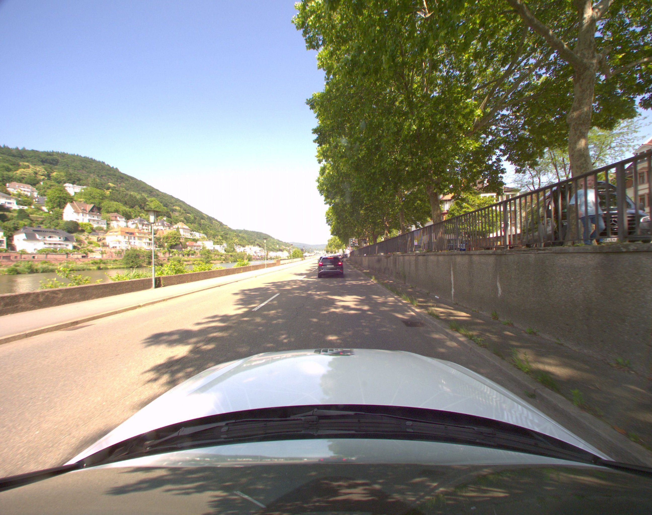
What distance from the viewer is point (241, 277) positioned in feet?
62.3

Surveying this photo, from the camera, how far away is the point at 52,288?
883cm

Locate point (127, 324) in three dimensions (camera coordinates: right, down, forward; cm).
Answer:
(-510, 168, 612)

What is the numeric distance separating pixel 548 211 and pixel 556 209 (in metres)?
0.31

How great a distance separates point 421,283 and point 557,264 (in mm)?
5884

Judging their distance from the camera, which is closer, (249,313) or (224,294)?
(249,313)

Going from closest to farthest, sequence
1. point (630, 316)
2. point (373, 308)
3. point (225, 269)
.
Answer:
point (630, 316) < point (373, 308) < point (225, 269)

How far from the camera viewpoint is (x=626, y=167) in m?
2.91

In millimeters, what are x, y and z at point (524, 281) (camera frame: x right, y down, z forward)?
(3425, 446, 4306)

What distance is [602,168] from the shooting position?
3.18 m

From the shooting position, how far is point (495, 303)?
5.11m

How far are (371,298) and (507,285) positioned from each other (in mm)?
4434

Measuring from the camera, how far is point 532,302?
4140 mm

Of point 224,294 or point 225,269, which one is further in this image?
point 225,269

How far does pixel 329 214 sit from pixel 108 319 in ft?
159

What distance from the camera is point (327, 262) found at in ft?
53.7

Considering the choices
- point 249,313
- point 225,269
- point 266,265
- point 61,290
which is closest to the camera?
point 249,313

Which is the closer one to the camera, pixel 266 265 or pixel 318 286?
pixel 318 286

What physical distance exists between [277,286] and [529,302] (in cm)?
1026

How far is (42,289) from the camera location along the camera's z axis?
972 cm

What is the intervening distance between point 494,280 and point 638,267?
2.49 meters

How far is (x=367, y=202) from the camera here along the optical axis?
15.5m

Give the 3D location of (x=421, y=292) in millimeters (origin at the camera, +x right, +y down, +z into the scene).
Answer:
(3378, 1327, 9009)
